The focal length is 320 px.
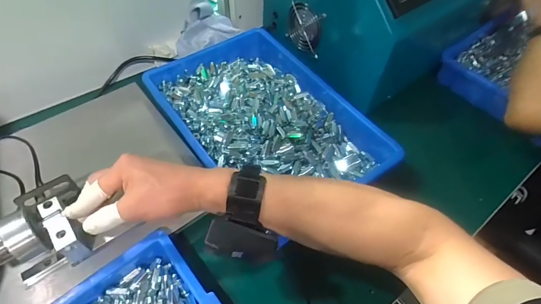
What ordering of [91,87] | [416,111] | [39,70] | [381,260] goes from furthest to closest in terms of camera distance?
[416,111] > [91,87] > [39,70] > [381,260]

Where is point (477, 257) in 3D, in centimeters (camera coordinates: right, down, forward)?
(18.6, 9.5, 28.7)

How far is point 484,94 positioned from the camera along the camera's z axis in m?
0.533

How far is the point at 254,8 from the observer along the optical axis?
0.638 meters

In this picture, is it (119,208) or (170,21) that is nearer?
(119,208)

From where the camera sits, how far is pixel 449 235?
29.9cm

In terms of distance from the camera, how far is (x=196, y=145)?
1.481ft

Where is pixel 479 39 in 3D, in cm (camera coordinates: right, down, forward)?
(42.2, -22.7, 64.4)

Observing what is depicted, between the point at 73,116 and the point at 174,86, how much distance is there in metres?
0.161

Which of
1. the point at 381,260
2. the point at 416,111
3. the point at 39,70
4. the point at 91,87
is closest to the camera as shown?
the point at 381,260

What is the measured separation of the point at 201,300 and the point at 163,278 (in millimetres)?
63

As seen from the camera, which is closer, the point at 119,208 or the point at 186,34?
the point at 119,208

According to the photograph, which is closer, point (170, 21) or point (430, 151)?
point (170, 21)

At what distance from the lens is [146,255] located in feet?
1.280

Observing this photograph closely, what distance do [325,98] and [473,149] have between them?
0.332m

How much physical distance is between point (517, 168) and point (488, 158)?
0.061 metres

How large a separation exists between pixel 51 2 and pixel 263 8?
373 millimetres

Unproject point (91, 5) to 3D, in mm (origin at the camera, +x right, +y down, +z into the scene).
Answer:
(-306, -251, 546)

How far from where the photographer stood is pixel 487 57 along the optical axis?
2.062 ft

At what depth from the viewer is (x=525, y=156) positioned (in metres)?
0.524

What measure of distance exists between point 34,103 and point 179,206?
0.412 meters

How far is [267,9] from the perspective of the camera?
0.659m

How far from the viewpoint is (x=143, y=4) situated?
1.948ft
